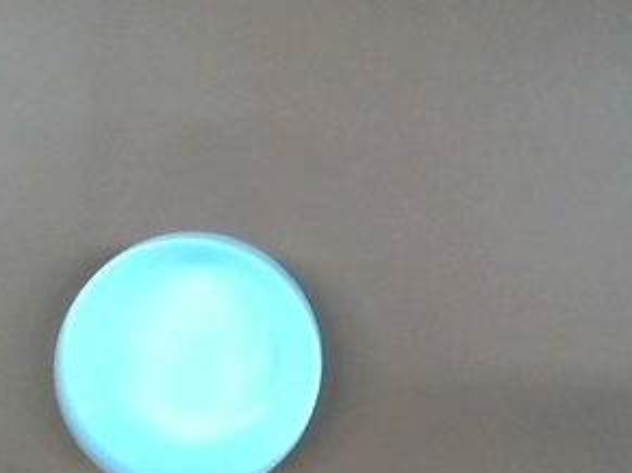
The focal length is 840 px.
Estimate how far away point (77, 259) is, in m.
0.421
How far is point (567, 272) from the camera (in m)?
0.431
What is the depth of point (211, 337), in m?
0.415
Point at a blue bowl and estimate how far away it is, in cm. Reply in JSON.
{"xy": [190, 361], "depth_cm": 41.5}
